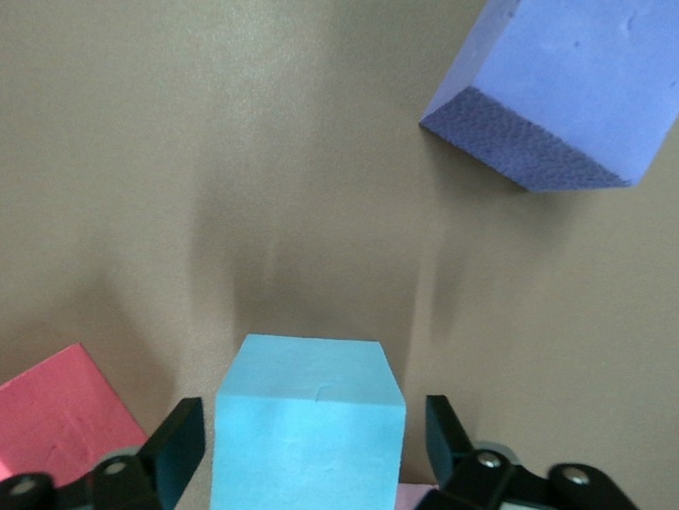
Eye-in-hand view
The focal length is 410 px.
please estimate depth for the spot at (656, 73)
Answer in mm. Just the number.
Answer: 120
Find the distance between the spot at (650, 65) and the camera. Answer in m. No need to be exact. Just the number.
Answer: 0.12
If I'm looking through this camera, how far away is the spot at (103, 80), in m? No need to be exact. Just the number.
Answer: 0.17
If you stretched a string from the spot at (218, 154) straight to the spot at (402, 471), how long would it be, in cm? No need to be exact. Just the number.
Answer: 17
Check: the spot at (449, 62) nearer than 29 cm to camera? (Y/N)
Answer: Y.
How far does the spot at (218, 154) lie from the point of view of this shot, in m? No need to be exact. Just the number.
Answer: 0.17
